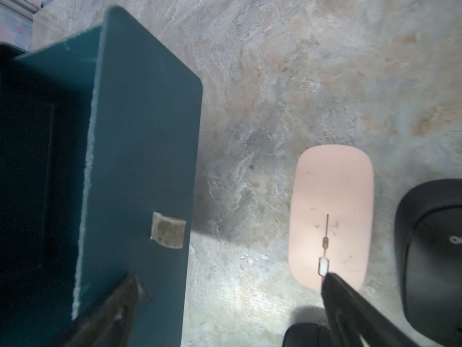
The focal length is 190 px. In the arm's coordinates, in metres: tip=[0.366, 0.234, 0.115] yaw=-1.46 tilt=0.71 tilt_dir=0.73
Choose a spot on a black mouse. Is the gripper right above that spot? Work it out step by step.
Black mouse: pixel (459, 221)
Where the gripper would land: (283, 241)
Gap right in the image ≈ 0.108 m
Gap up in the image ≈ 0.027 m
Image right, in the arm's axes = (cos(yaw), sin(yaw)) = (cos(-1.46), sin(-1.46)) = (0.111, -0.994)
Image up, in the arm's axes = (-sin(yaw), cos(yaw)) = (0.994, 0.111)
Move = gap right × image right + gap up × image up = 0.108 × (0.111, -0.994) + 0.027 × (0.994, 0.111) = (0.039, -0.104) m
New position = tip + move = (0.366, 0.234) + (0.039, -0.104) = (0.405, 0.130) m
Length of the move = √(0.039² + (-0.104)²) = 0.111 m
Lined up (within 0.02 m)? 0.111 ≥ 0.02, so no
